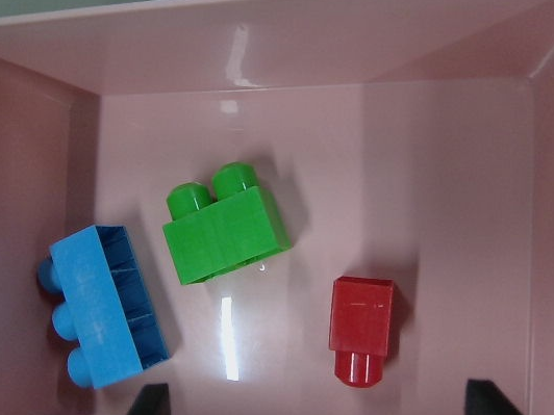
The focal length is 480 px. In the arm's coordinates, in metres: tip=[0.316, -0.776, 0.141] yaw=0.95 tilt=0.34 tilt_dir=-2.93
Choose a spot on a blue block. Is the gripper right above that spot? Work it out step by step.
Blue block: at (106, 312)
Spot straight below the gripper: (351, 346)
Gap right in the picture: about -0.148 m
Gap up in the picture: about 0.018 m
Picture right, in the arm's axes = (cos(yaw), sin(yaw)) = (cos(0.95), sin(0.95)) = (0.582, 0.813)
Picture up, in the arm's axes = (-sin(yaw), cos(yaw)) = (-0.813, 0.582)
Move = gap right * picture right + gap up * picture up = -0.148 * (0.582, 0.813) + 0.018 * (-0.813, 0.582) = (-0.101, -0.110) m
Target = tip + move = (0.316, -0.776) + (-0.101, -0.110) = (0.215, -0.886) m
Length of the move = sqrt((-0.101)^2 + (-0.110)^2) = 0.149 m
Lined up (within 0.02 m)? 0.149 >= 0.02, so no
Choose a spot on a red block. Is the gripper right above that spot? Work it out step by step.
Red block: at (361, 301)
Spot straight below the gripper: (351, 346)
Gap right in the picture: about 0.006 m
Gap up in the picture: about 0.024 m
Picture right, in the arm's axes = (cos(yaw), sin(yaw)) = (cos(0.95), sin(0.95)) = (0.582, 0.813)
Picture up, in the arm's axes = (-sin(yaw), cos(yaw)) = (-0.813, 0.582)
Move = gap right * picture right + gap up * picture up = 0.006 * (0.582, 0.813) + 0.024 * (-0.813, 0.582) = (-0.016, 0.019) m
Target = tip + move = (0.316, -0.776) + (-0.016, 0.019) = (0.300, -0.757) m
Length of the move = sqrt((-0.016)^2 + 0.019^2) = 0.025 m
Lined up (within 0.02 m)? 0.025 >= 0.02, so no
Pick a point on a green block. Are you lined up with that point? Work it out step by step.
Green block: at (225, 234)
Spot straight below the gripper: (351, 346)
Gap right in the picture: about -0.069 m
Gap up in the picture: about 0.062 m
Picture right, in the arm's axes = (cos(yaw), sin(yaw)) = (cos(0.95), sin(0.95)) = (0.582, 0.813)
Picture up, in the arm's axes = (-sin(yaw), cos(yaw)) = (-0.813, 0.582)
Move = gap right * picture right + gap up * picture up = -0.069 * (0.582, 0.813) + 0.062 * (-0.813, 0.582) = (-0.091, -0.020) m
Target = tip + move = (0.316, -0.776) + (-0.091, -0.020) = (0.225, -0.796) m
Length of the move = sqrt((-0.091)^2 + (-0.020)^2) = 0.093 m
Lined up (within 0.02 m)? 0.093 >= 0.02, so no
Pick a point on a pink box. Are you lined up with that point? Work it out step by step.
Pink box: at (419, 119)
Spot straight below the gripper: (351, 346)
Gap right in the picture: about 0.041 m
Gap up in the picture: about 0.128 m
Picture right, in the arm's axes = (cos(yaw), sin(yaw)) = (cos(0.95), sin(0.95)) = (0.582, 0.813)
Picture up, in the arm's axes = (-sin(yaw), cos(yaw)) = (-0.813, 0.582)
Move = gap right * picture right + gap up * picture up = 0.041 * (0.582, 0.813) + 0.128 * (-0.813, 0.582) = (-0.080, 0.108) m
Target = tip + move = (0.316, -0.776) + (-0.080, 0.108) = (0.236, -0.668) m
Length of the move = sqrt((-0.080)^2 + 0.108^2) = 0.134 m
Lined up (within 0.02 m)? 0.134 >= 0.02, so no
